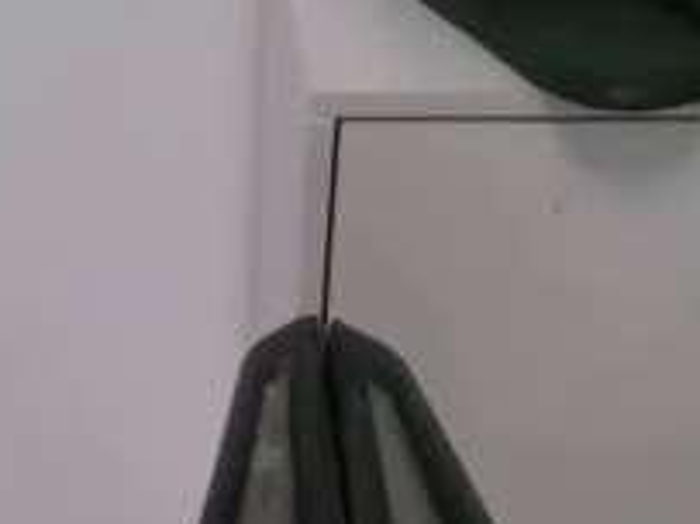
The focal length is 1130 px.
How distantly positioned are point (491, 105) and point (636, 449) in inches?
6.09

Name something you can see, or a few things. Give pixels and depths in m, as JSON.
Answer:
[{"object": "cabinet door", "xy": [615, 429], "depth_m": 0.401}]

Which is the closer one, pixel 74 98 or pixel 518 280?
pixel 518 280

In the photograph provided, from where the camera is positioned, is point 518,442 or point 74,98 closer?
point 518,442

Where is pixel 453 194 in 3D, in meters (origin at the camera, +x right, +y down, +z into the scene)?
(0.028, -0.019, 0.335)

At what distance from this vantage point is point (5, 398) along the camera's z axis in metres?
0.635

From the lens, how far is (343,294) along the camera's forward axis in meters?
0.347

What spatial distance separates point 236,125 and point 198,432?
0.195m

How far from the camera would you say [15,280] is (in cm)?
59.7

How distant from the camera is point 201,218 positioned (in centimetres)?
59.3

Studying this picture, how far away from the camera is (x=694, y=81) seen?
31.7cm

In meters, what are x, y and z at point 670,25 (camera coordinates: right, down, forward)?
(0.090, -0.066, 0.344)

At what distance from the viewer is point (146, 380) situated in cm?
64.0

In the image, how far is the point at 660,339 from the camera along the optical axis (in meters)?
0.381

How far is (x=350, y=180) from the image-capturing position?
32.7cm

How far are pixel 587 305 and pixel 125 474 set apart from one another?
1.296 ft

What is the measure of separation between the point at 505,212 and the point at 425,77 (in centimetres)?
4.8

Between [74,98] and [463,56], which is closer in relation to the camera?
[463,56]
